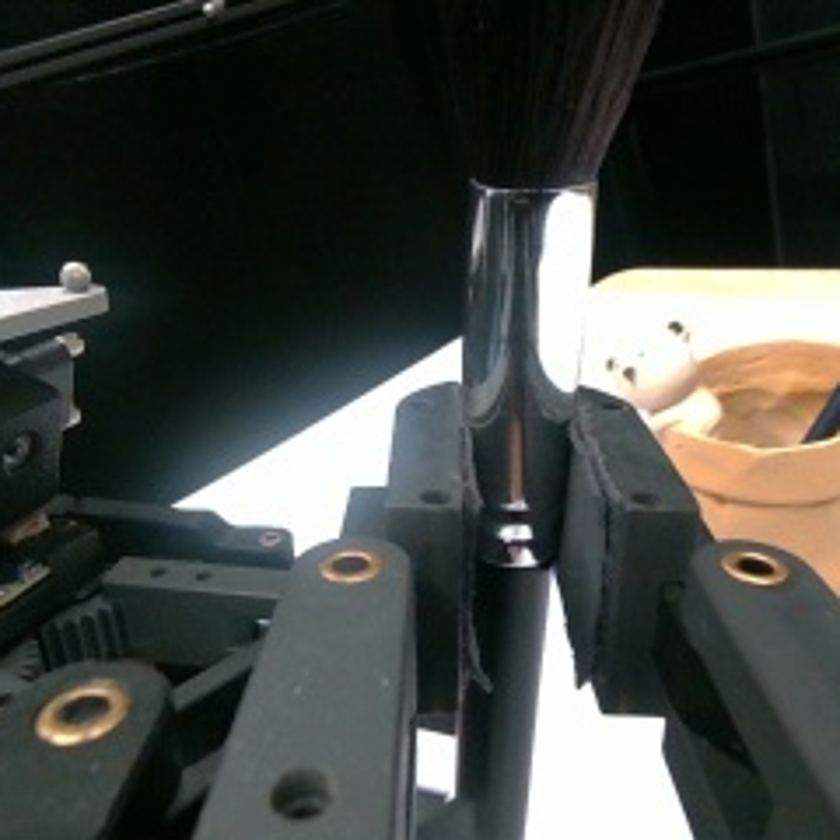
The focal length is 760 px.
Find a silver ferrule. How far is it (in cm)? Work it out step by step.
Pixel: (533, 222)
Edge pixels: (507, 565), (535, 191)
Apparent size = √((535 − 507)² + (565 − 191)²) = 375 px
True size ≈ 4.2 cm
Depth = focal length × true size ÷ apparent size = 760 × 4.2 ÷ 375 = 8.5 cm
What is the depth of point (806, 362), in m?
0.255
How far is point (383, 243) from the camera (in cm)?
130.8
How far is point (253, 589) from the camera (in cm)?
15.8
